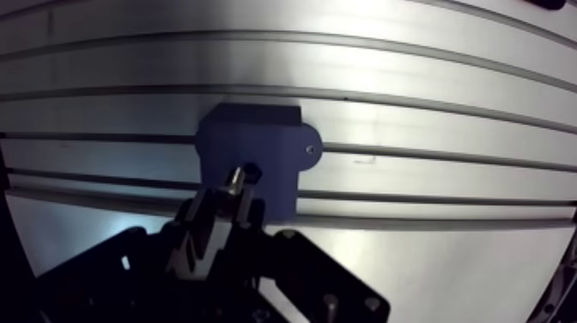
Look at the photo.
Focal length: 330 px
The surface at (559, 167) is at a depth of 307 millimeters.
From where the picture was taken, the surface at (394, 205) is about 329 millimeters away.
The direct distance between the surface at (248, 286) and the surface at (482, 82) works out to 297 millimeters.
